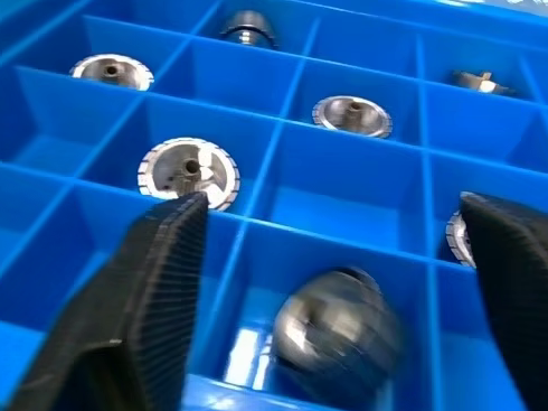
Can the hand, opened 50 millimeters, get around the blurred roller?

yes

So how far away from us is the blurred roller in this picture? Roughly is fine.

114 millimeters

